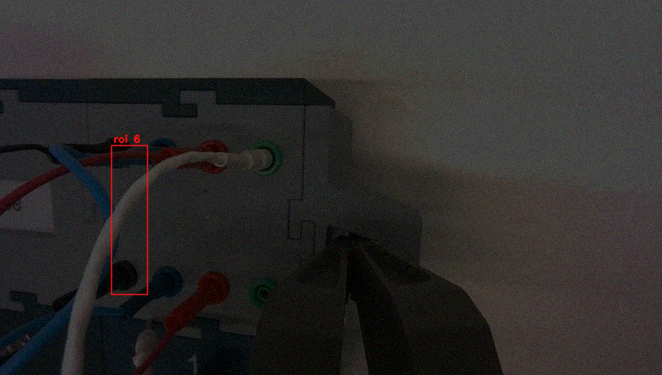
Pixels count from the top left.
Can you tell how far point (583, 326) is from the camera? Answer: 20.3 centimetres
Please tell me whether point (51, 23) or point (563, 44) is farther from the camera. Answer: point (51, 23)
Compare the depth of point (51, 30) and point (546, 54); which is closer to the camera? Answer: point (546, 54)
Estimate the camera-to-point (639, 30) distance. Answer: 17.7 centimetres
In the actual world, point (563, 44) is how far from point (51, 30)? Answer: 34.1 centimetres
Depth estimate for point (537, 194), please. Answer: 19.7 centimetres
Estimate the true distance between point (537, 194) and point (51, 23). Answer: 35.3 centimetres
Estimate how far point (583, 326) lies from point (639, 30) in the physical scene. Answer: 17.2 centimetres
